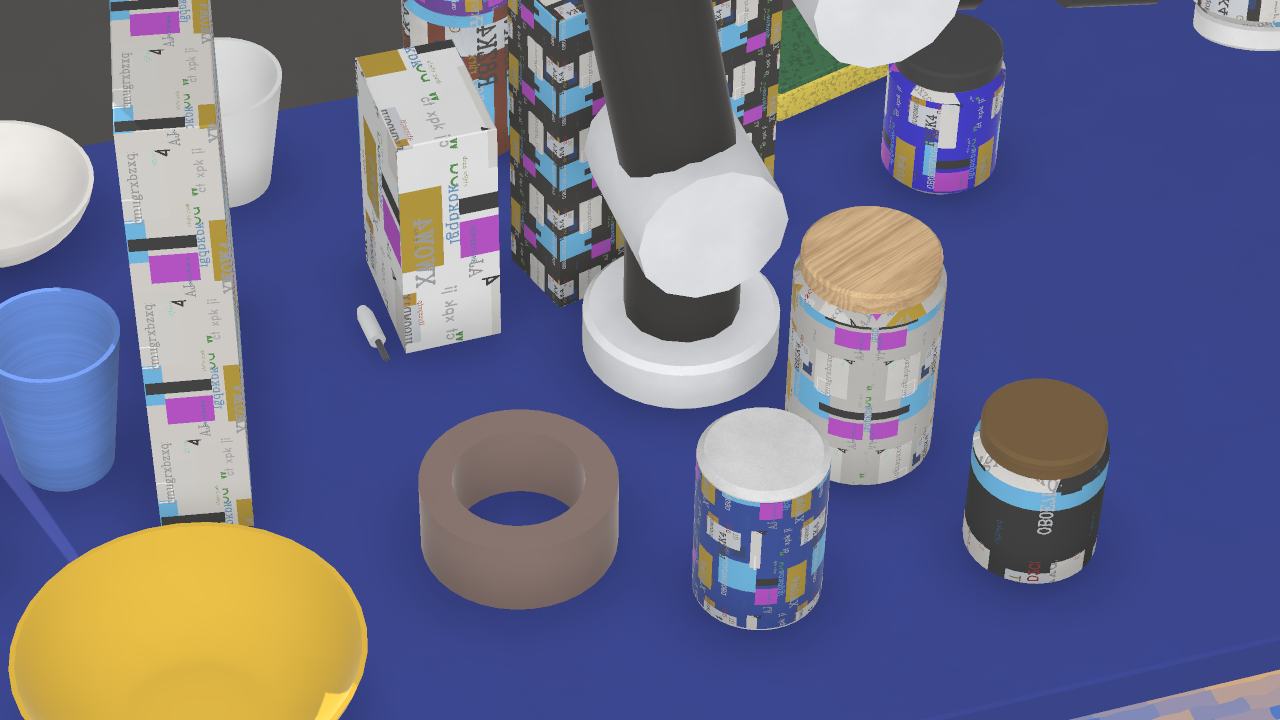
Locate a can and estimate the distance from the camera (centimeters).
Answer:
(760, 518), 176.9 centimeters

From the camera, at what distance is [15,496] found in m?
1.905

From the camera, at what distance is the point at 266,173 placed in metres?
2.101

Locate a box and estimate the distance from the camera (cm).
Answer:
(181, 256), 174.5 cm

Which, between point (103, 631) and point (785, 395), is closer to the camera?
point (103, 631)

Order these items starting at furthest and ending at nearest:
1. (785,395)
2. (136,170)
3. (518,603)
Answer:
(785,395), (518,603), (136,170)

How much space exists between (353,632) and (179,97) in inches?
11.93

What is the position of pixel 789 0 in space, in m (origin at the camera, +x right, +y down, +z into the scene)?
(0.124, -0.297, 2.696)

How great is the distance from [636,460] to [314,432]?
194mm

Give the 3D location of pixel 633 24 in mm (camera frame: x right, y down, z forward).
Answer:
(-4, -184, 1789)

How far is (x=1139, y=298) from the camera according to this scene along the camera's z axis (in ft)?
6.719

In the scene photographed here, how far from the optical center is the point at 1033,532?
1.829 m

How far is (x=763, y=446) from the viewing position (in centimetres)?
178.7

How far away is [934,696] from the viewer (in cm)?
180.1

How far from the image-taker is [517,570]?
182.3cm

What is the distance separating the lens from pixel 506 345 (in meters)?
2.007

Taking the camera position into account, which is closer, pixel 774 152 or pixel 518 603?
pixel 518 603

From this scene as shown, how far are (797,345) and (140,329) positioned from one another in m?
0.376

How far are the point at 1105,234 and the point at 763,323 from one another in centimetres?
26.1
